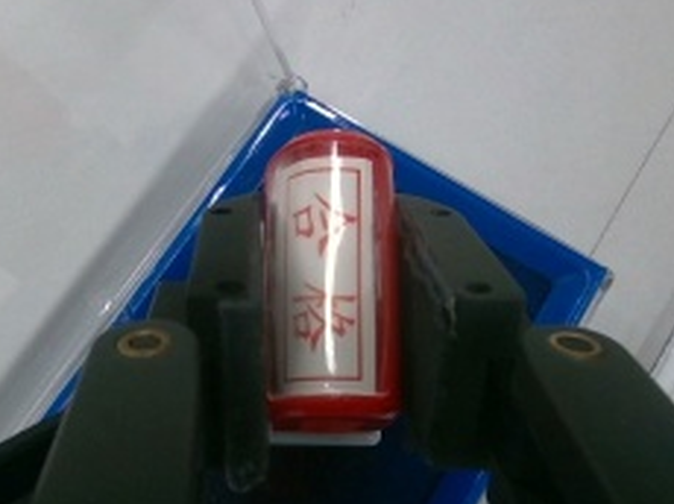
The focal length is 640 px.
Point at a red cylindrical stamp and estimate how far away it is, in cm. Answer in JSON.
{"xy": [329, 230], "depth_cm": 9.8}
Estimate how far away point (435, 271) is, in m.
0.088
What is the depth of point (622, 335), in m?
0.149
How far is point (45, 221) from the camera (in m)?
0.157
